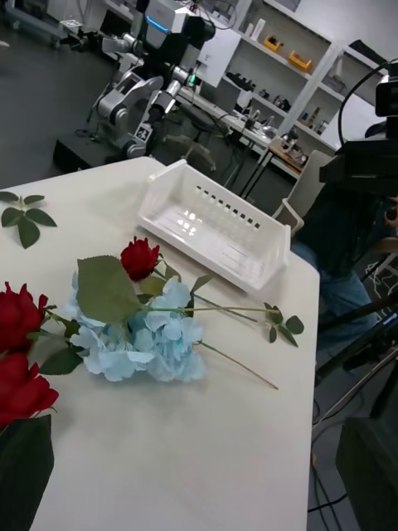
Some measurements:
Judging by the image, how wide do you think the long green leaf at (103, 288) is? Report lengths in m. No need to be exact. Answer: I'd estimate 0.07 m.
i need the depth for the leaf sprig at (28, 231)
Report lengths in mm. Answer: About 579 mm from the camera.
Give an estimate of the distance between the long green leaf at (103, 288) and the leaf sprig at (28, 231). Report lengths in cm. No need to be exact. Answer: approx 28 cm
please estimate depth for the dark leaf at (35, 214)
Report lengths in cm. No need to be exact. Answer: 62 cm.
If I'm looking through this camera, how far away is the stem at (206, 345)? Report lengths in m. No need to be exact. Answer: The camera is 0.58 m from the stem at (206, 345).
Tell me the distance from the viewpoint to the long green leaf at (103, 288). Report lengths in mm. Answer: It's 397 mm away.
